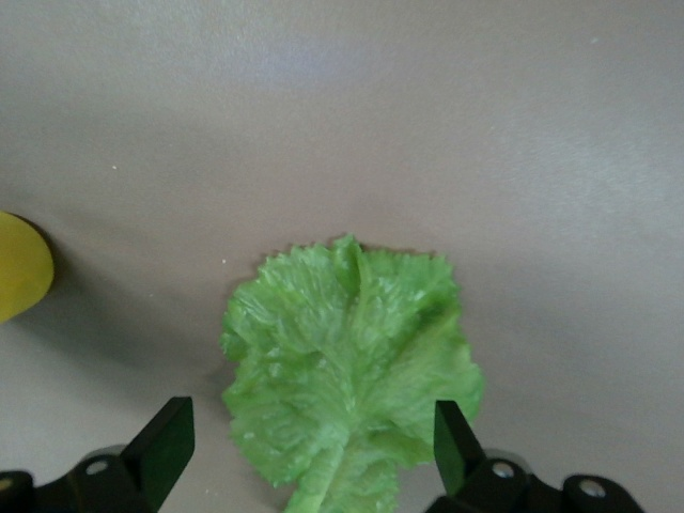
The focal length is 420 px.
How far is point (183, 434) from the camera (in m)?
0.142
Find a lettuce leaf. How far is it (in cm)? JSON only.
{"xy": [347, 363], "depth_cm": 18.8}
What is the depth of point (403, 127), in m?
0.173
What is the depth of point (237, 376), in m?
0.194
